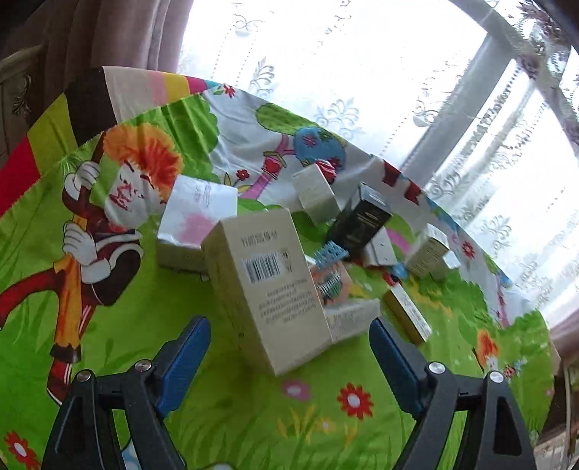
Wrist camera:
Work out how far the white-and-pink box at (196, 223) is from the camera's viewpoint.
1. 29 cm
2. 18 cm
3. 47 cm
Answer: 2
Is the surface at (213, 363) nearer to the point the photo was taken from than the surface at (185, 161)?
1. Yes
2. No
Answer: 1
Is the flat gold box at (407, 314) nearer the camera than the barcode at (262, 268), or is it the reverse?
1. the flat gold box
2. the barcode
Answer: 2
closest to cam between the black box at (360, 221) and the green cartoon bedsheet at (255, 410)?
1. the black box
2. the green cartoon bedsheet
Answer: 2
